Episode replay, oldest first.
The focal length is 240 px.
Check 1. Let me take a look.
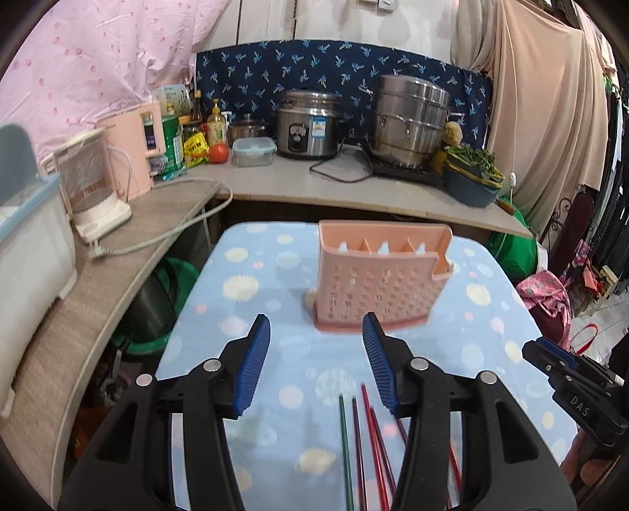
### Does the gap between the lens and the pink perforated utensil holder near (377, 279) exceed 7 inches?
Yes

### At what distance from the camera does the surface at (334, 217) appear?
26.1 inches

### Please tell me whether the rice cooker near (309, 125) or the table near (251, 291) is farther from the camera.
The rice cooker

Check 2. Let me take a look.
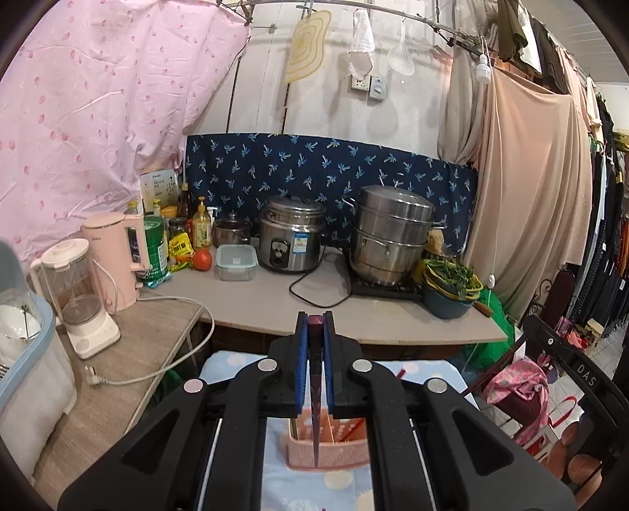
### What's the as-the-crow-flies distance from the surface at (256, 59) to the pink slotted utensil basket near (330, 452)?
57.7 inches

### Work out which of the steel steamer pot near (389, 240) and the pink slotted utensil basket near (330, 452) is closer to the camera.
The pink slotted utensil basket

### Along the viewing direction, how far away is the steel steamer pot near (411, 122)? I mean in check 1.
25.2 inches

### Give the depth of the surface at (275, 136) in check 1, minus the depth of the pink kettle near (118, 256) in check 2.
23.8 inches

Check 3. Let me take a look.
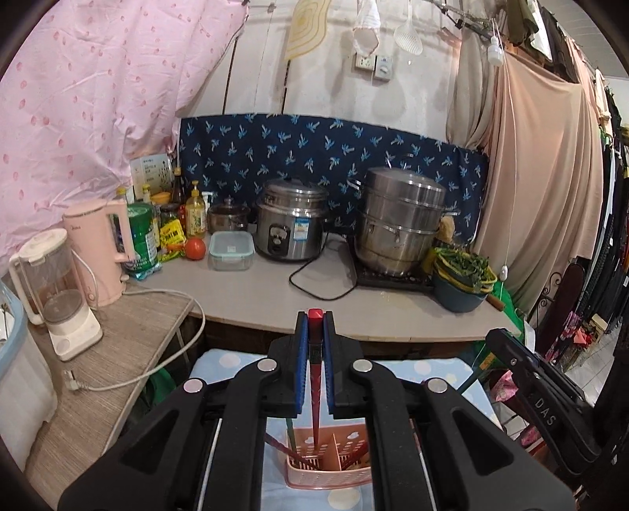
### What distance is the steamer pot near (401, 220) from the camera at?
26.5 inches

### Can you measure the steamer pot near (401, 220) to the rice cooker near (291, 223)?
13.4 inches

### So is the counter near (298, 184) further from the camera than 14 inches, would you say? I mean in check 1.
Yes

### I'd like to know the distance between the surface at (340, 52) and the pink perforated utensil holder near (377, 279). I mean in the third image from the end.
40.8 inches

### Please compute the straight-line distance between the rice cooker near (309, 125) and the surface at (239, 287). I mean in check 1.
24.5 inches

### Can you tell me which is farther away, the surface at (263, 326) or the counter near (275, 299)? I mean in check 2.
The counter near (275, 299)

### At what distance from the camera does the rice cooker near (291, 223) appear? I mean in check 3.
30.0 inches

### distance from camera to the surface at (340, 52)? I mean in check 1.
30.4 inches

